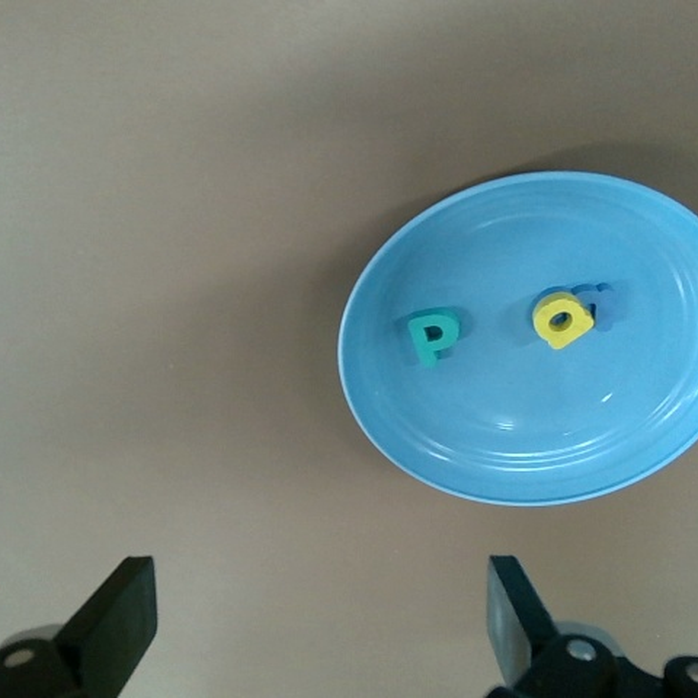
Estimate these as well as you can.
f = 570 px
In the direction the gripper is pointing, how far off is the blue plate at (515, 420) (cm)?
approximately 16.1 centimetres
Is the blue plate at (515, 420) positioned to the left or right of the gripper in this frame?
right
Where is the blue plate at (515, 420) vertically relative to where my hand is pointing, in the wrist camera image (cm)?
1.1 centimetres up
